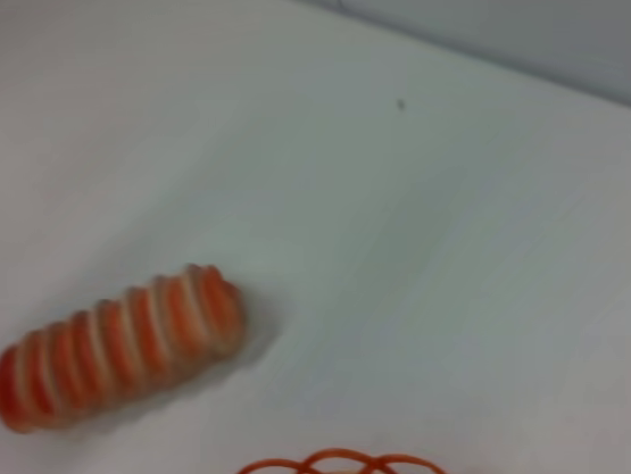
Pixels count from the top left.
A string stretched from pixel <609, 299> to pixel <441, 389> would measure 3.8 inches.
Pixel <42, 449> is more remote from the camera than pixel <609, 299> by 2.4 inches.
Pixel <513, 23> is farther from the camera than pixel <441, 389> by 3.4 inches.
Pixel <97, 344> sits 14.9 inches from the camera.
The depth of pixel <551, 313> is 13.8 inches.
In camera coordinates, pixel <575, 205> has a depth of 15.1 inches.
